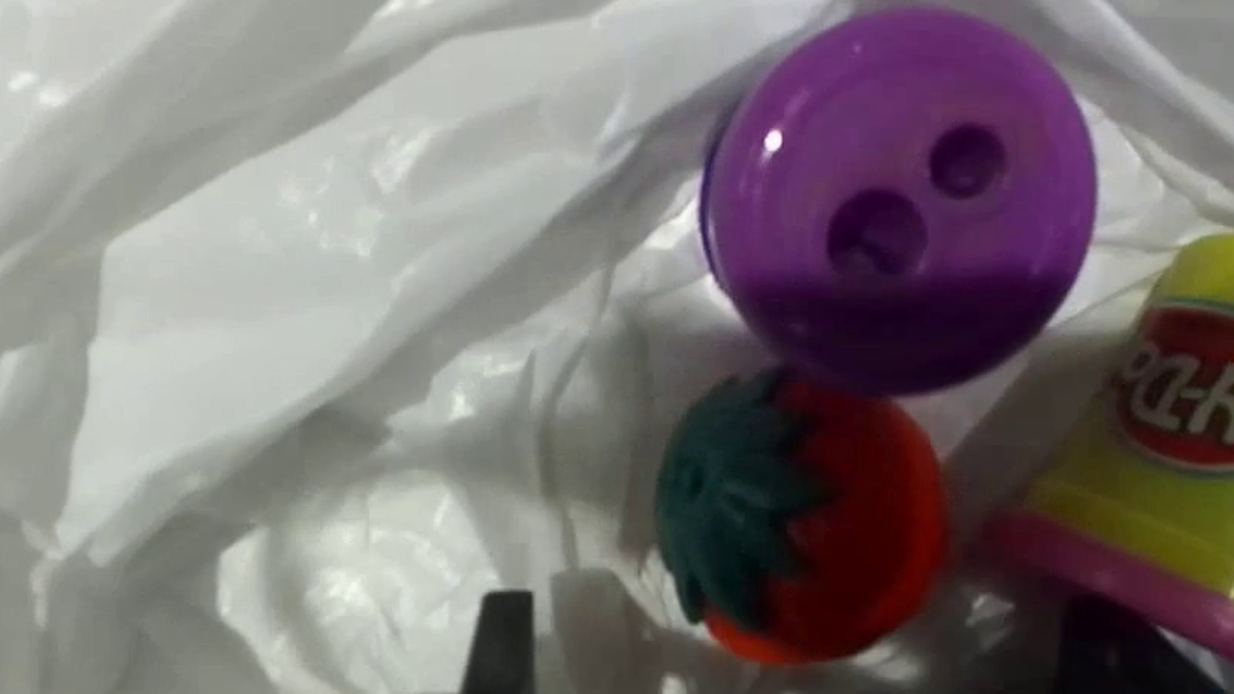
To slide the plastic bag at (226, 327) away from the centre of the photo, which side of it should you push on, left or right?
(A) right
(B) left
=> A
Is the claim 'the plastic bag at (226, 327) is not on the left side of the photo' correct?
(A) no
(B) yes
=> A
